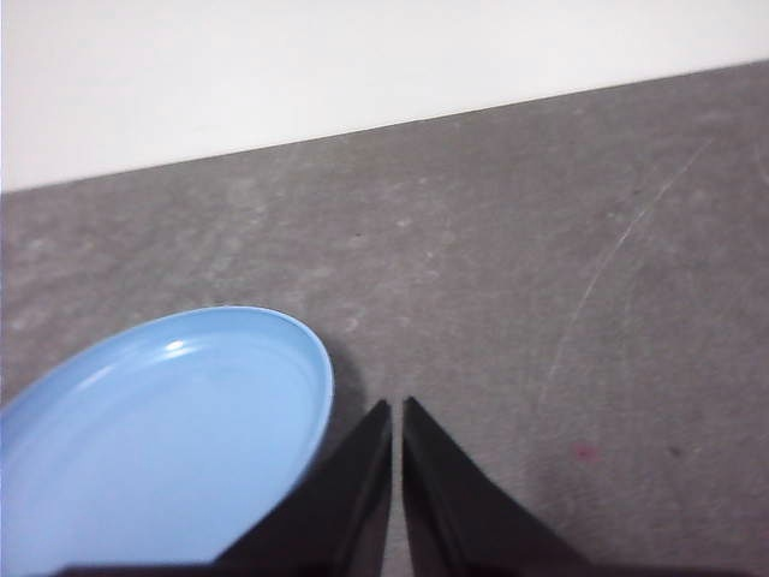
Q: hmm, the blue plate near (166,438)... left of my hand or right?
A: Left.
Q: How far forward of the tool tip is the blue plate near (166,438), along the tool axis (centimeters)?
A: 14.6 centimeters.
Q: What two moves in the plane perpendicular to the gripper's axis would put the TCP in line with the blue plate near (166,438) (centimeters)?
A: Left by 12.6 centimeters and down by 11.5 centimeters.
